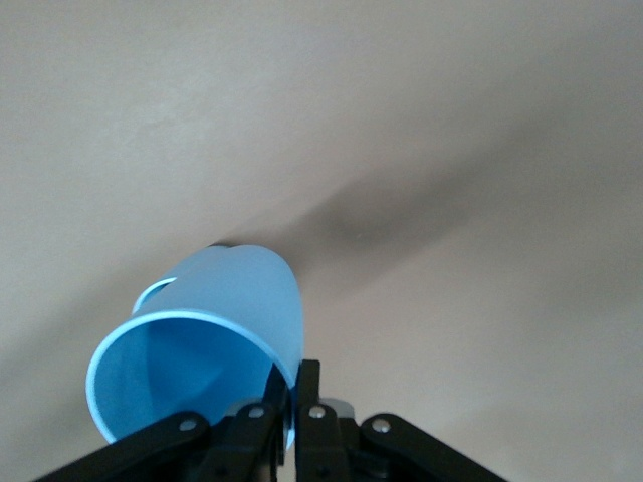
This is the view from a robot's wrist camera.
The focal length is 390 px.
Input: How far does the camera sit from the surface at (445, 25)? A rough figure will do.
Output: About 310 mm.
Input: I need to know which of the surface at (408, 410) and the surface at (127, 40) is farther from the camera.
Output: The surface at (408, 410).
Input: How far away from the viewer does the surface at (331, 363) sit? A rough figure will do.
Output: About 414 mm.
Input: Distance from the surface at (486, 161) to the surface at (127, 40)? A rough figure will do.
Output: About 320 mm.
Input: How far is the surface at (408, 410) away from the surface at (29, 162)? A rough figure will do.
Output: About 452 mm.
Input: I'm wondering how far the surface at (483, 411) is from the surface at (331, 363). A rough figure will do.
Output: About 186 mm.
Input: Distance of the surface at (483, 411) from the lens? A rough figure will do.
Output: About 437 mm.
